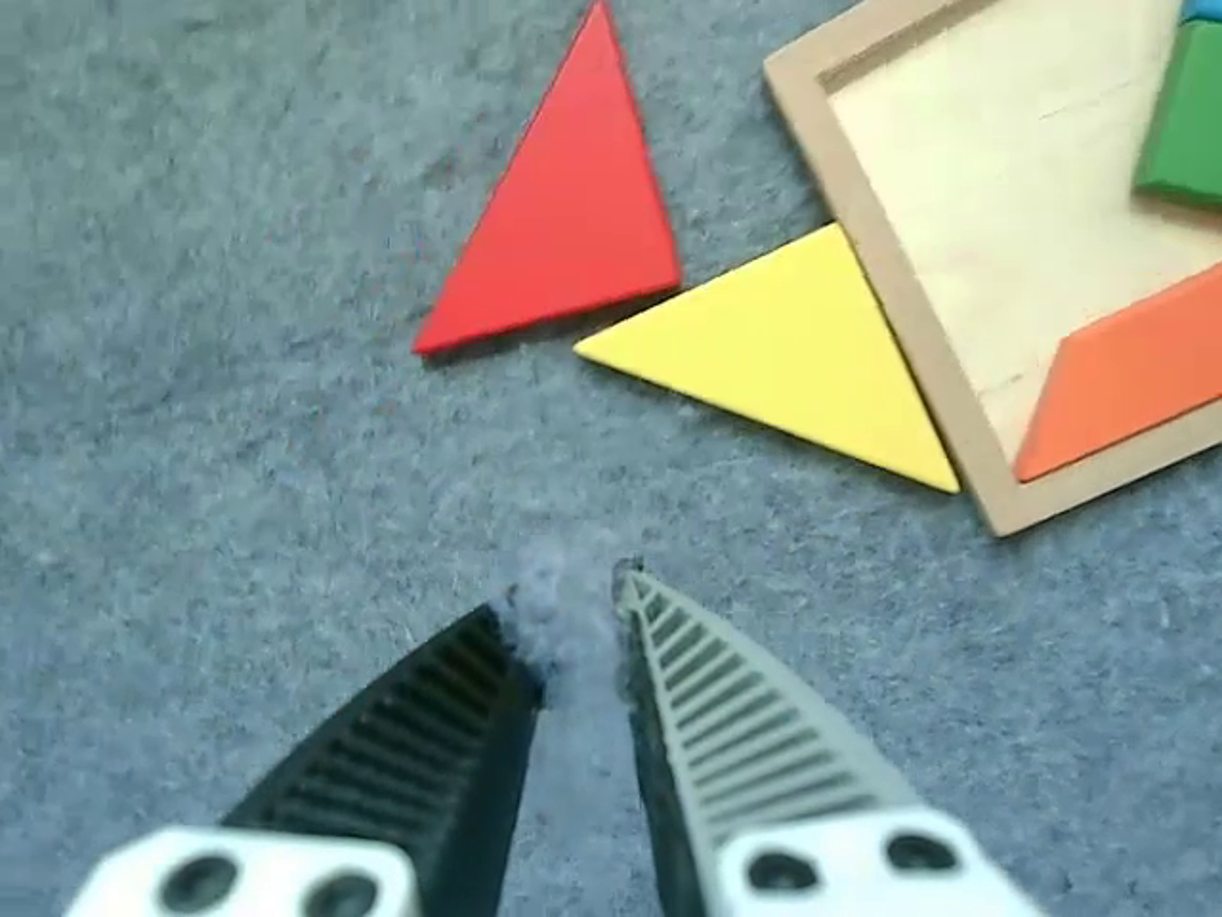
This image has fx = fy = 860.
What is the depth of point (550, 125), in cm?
19.7
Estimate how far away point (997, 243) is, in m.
0.192
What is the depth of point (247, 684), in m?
0.238
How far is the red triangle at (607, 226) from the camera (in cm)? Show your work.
Physical size ≈ 4.5 cm
Edge pixels: (504, 173), (678, 264)
Size in the image = √((678 - 504)² + (264 - 173)²) = 196 px
Depth = focal length · physical size / size in the image = 860 · 4.5 / 196 = 19.7 cm
